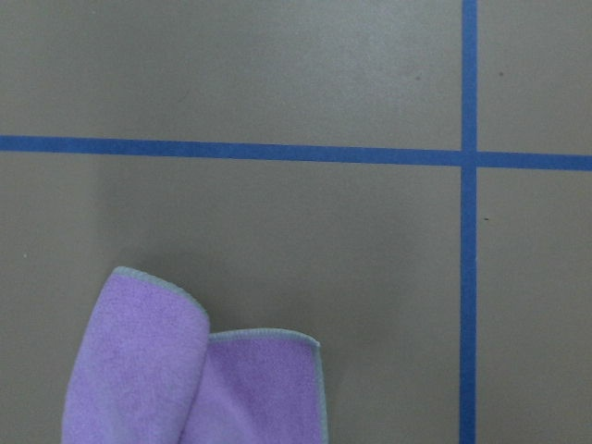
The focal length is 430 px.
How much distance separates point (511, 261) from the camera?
10.68 inches

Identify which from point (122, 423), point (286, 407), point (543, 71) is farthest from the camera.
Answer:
point (543, 71)

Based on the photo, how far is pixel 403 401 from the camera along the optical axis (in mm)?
264

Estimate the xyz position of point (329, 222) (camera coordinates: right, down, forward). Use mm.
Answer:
(21, 1, 272)

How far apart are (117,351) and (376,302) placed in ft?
0.495

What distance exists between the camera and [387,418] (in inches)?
10.38

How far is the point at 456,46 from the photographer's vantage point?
0.281 meters

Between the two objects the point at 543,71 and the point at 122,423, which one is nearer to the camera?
the point at 122,423

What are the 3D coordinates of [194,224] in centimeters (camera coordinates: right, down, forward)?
(-6.5, 0.2, 27.2)

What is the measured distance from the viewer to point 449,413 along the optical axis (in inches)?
10.39

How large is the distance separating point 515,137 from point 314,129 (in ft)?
0.428

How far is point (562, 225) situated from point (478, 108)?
0.092 m

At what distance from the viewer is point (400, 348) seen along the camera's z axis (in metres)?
0.267

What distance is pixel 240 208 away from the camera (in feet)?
0.895

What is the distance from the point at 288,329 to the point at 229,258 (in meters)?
0.058

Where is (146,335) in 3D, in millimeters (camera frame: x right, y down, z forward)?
(-77, 59, 220)

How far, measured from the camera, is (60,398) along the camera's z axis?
0.867ft

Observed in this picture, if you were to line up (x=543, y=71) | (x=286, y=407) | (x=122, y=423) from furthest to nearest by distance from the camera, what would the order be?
(x=543, y=71) > (x=286, y=407) > (x=122, y=423)

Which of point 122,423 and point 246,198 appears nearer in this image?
point 122,423

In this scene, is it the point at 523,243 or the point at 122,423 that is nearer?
the point at 122,423

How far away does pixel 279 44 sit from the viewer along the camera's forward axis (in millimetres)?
280

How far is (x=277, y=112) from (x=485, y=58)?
0.141 metres

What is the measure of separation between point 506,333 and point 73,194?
288mm
